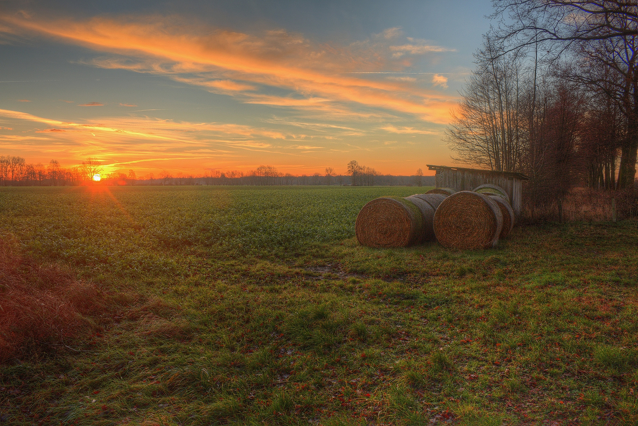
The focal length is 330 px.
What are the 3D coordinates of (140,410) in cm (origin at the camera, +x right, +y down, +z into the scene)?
(-217, 241, 400)

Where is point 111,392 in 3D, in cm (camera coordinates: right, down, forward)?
(-271, 235, 431)

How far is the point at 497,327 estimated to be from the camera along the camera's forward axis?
5.77 meters

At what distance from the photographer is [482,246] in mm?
11188

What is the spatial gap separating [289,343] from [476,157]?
26.3 m

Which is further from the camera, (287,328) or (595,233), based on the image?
(595,233)

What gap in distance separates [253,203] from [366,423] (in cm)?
2736

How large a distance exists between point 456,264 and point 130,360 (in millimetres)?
8374

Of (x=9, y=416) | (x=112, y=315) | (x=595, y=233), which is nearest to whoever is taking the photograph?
(x=9, y=416)

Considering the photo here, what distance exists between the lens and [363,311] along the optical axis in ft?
21.8

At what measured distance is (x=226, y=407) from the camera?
3.96 meters

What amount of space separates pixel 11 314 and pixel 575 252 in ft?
47.0

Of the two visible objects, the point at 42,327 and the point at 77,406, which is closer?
the point at 77,406

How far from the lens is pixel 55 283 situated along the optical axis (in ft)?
22.7

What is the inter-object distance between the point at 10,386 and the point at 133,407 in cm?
189

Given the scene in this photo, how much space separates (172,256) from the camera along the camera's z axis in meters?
11.3

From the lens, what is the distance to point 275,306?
22.7 ft

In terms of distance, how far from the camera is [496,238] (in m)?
11.3

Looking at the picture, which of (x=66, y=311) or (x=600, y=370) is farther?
(x=66, y=311)

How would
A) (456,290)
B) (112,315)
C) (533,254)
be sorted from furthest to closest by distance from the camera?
(533,254)
(456,290)
(112,315)

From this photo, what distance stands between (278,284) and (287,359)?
3.77 metres

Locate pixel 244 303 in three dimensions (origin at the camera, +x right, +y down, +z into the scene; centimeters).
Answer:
(-161, 196, 715)

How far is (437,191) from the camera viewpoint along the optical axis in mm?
16531
